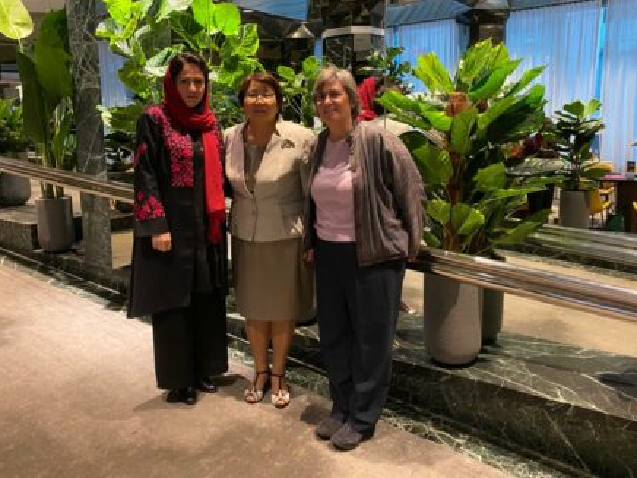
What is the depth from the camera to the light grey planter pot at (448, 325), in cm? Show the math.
Edges: (452, 278), (452, 367)
Real span across the view ~ 36.7 cm
Span in the image = 367 - 278 = 89 px
Focal length ~ 580 px
Distance from the camera = focal length * real span / span in the image = 580 * 36.7 / 89 = 239.2 cm
